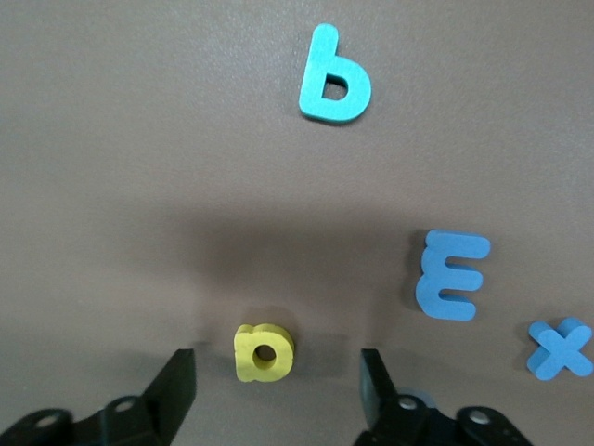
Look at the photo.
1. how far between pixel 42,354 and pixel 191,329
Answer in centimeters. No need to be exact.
Approx. 7 cm
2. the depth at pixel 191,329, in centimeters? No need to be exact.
Approx. 16 cm
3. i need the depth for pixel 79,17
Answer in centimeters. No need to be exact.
Approx. 13 cm
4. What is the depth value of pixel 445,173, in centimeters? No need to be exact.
Approx. 14 cm
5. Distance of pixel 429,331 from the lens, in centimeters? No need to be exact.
Approx. 16 cm
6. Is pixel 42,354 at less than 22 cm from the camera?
Yes
